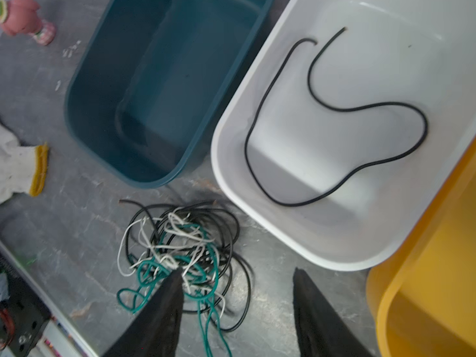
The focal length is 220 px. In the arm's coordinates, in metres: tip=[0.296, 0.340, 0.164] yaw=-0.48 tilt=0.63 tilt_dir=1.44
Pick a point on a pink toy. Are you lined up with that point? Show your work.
Pink toy: pixel (16, 11)
Where the gripper would land if it went straight down: (268, 223)
Error right in the picture ~ -0.328 m
Error up in the picture ~ 0.260 m
Picture right, in the arm's axes = (cos(yaw), sin(yaw)) = (cos(-0.48), sin(-0.48)) = (0.887, -0.462)
Picture up, in the arm's axes = (-sin(yaw), cos(yaw)) = (0.462, 0.887)
Move = error right * picture right + error up * picture up = -0.328 * (0.887, -0.462) + 0.260 * (0.462, 0.887) = (-0.171, 0.382) m
Target = tip + move = (0.296, 0.340) + (-0.171, 0.382) = (0.125, 0.722) m
Distance to move = sqrt((-0.171)**2 + 0.382**2) = 0.419 m
Lined up (within 0.02 m)? 0.419 >= 0.02, so no
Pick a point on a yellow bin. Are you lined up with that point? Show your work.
Yellow bin: pixel (457, 291)
Where the gripper would land if it went straight down: (268, 223)
Error right in the picture ~ 0.167 m
Error up in the picture ~ -0.050 m
Picture right, in the arm's axes = (cos(yaw), sin(yaw)) = (cos(-0.48), sin(-0.48)) = (0.887, -0.462)
Picture up, in the arm's axes = (-sin(yaw), cos(yaw)) = (0.462, 0.887)
Move = error right * picture right + error up * picture up = 0.167 * (0.887, -0.462) + (-0.050) * (0.462, 0.887) = (0.125, -0.122) m
Target = tip + move = (0.296, 0.340) + (0.125, -0.122) = (0.421, 0.218) m
Distance to move = sqrt(0.125**2 + (-0.122)**2) = 0.175 m
Lined up (within 0.02 m)? 0.175 >= 0.02, so no
